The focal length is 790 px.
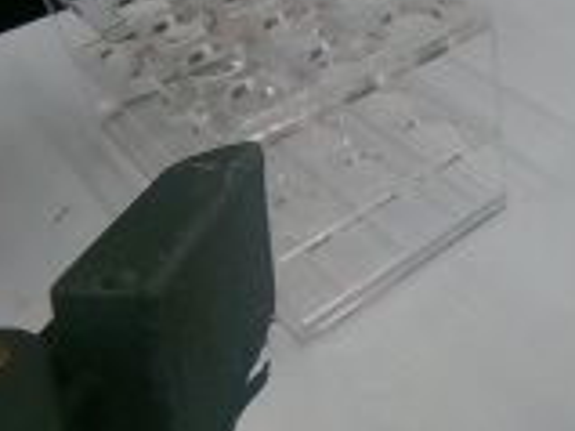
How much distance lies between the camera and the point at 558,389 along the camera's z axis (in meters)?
0.20

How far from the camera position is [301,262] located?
25.2 centimetres

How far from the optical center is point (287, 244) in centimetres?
25.8

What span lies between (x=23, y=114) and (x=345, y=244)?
0.17 meters

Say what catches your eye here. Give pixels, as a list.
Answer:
- clear rack [294, 77]

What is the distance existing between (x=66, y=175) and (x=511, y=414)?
0.19m

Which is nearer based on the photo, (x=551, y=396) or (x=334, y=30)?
(x=551, y=396)

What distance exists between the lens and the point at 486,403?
201mm

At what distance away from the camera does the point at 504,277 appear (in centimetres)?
23.0

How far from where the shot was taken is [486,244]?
0.24m

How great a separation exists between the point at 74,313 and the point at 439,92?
0.797 feet

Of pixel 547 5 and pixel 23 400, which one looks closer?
pixel 23 400

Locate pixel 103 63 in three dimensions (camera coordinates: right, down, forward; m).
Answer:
(-0.067, -0.057, 0.317)

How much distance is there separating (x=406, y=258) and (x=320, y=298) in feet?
0.10

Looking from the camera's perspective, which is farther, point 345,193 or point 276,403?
point 345,193

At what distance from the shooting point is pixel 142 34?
24.1 cm

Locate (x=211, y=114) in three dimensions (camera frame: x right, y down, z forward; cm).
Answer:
(-1.7, -2.5, 20.2)

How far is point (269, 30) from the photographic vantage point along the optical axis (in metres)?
0.23
